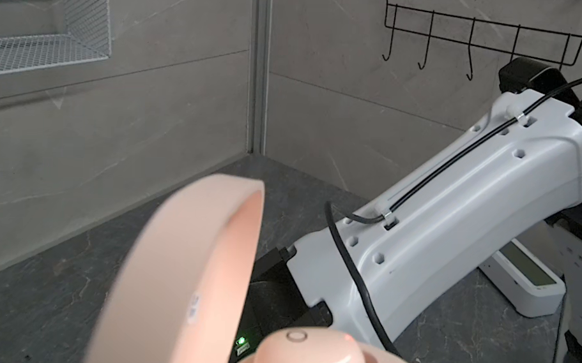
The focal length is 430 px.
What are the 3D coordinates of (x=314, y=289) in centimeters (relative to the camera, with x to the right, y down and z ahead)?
(1.3, 5.1, 22.2)

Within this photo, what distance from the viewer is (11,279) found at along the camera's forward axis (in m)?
0.656

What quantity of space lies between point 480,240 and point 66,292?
59.3 centimetres

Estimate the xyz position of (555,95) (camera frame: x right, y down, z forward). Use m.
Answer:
(0.158, -0.048, 0.238)

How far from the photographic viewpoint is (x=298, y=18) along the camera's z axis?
925mm

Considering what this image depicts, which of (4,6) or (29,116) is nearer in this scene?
(4,6)

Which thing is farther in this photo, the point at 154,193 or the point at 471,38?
the point at 154,193

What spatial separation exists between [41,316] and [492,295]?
0.653 metres

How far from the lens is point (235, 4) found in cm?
90.7

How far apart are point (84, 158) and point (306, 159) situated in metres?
0.483

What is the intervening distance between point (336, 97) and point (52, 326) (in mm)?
636

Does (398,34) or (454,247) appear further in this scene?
(398,34)

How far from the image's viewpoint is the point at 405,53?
801mm

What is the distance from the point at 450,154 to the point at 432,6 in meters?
0.593

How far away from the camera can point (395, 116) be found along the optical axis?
862 millimetres

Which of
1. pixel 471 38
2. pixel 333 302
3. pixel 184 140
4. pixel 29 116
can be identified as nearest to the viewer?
pixel 333 302

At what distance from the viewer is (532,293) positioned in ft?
2.032

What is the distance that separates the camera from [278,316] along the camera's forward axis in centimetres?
22.3

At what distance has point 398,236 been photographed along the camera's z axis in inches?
8.77

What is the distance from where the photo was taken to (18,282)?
650mm

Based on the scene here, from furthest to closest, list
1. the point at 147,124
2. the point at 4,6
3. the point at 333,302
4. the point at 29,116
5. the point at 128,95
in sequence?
the point at 147,124, the point at 128,95, the point at 29,116, the point at 4,6, the point at 333,302

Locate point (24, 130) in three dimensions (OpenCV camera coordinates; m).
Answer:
(-0.388, -0.073, 0.665)

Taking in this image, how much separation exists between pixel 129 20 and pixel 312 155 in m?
0.480
